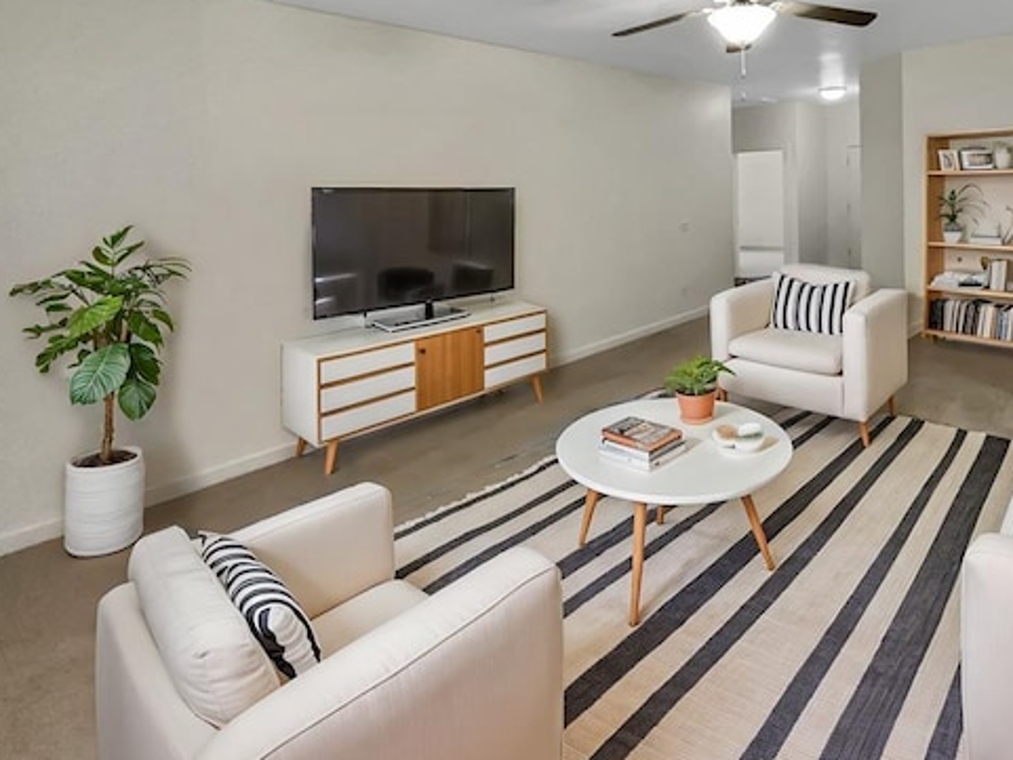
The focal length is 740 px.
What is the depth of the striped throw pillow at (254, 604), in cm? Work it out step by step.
Edges: (207, 532), (302, 674)
Real size ≈ 30.2 cm
Size in the image = √((302 − 207)² + (674 − 532)²) = 171 px
Depth = focal length × real size / size in the image = 740 × 30.2 / 171 = 130.7 cm
